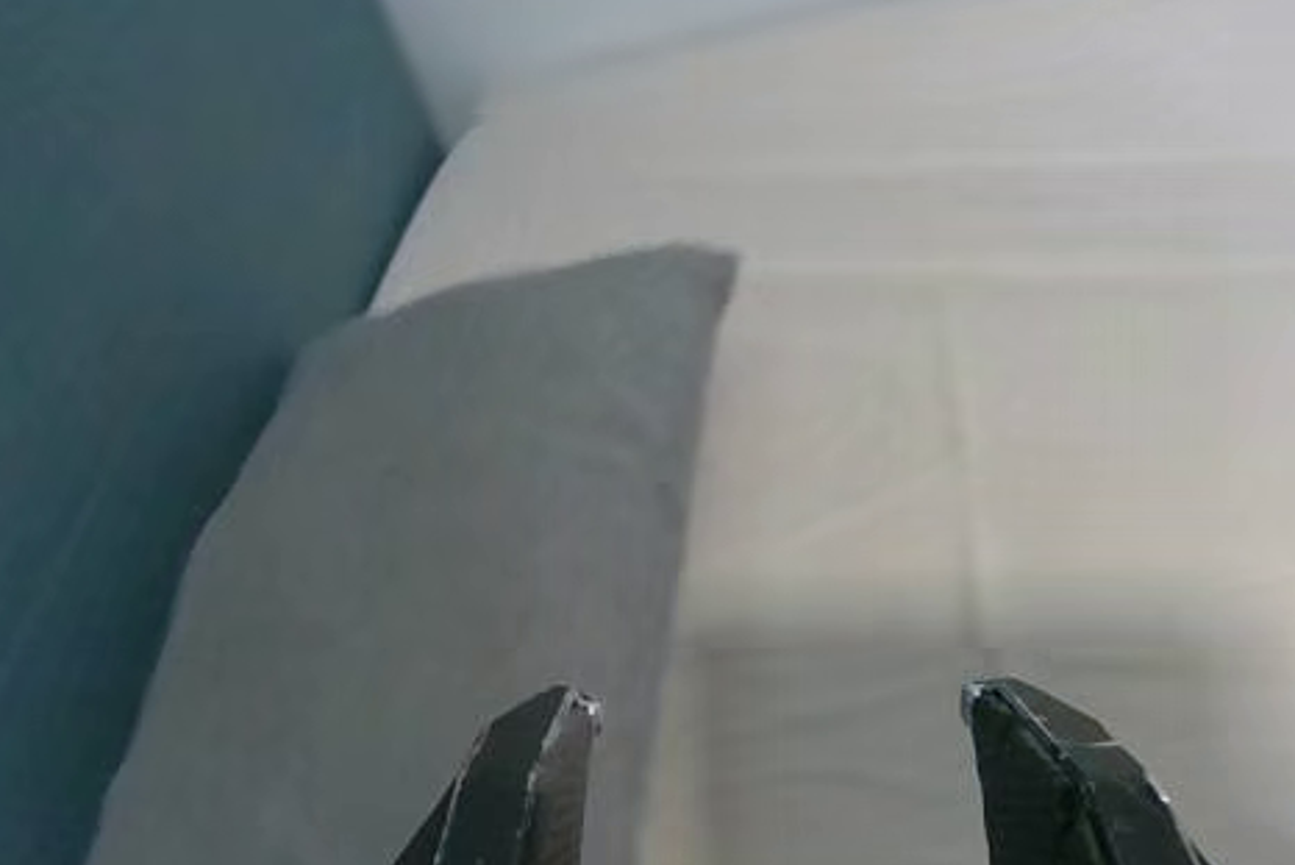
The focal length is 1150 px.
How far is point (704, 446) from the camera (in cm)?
60.6
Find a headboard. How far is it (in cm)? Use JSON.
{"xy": [37, 368], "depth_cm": 49.8}
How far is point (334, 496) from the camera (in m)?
0.489
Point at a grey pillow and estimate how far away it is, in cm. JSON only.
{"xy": [446, 535], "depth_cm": 45.7}
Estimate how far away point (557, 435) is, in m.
0.489
